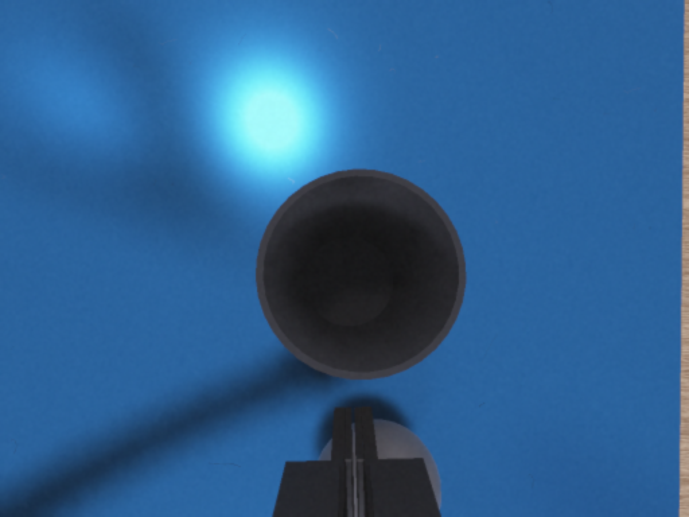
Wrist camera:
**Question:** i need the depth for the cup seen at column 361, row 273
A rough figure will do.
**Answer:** The depth is 27 cm.

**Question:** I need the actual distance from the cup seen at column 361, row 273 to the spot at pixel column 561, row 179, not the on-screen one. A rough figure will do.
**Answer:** I get 14 cm.

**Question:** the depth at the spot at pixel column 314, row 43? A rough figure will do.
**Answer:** 29 cm from the camera.

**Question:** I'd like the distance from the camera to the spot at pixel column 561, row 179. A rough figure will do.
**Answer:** It's 29 cm away.

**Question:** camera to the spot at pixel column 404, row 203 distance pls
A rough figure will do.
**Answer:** Looks like 20 cm.

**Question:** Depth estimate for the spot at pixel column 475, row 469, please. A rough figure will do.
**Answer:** 27 cm, roughly.

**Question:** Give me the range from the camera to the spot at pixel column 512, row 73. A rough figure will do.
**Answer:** Estimated at 29 cm.

